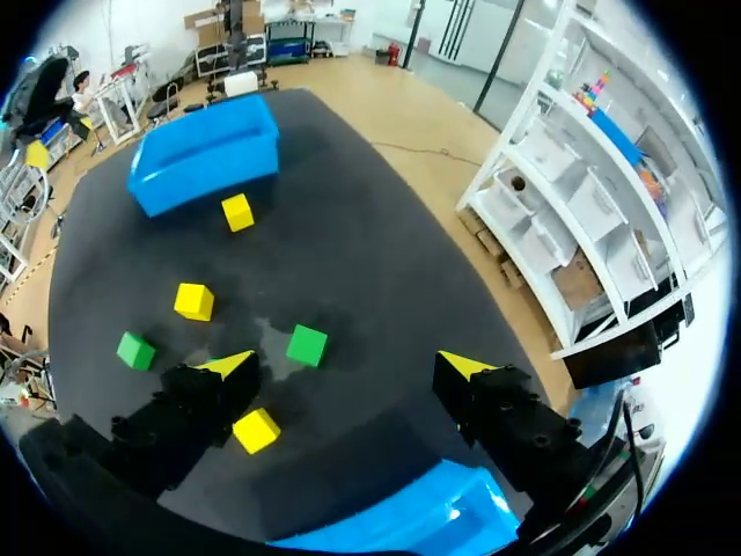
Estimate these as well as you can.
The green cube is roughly 3.1 centimeters across.
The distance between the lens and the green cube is 20.3 centimeters.
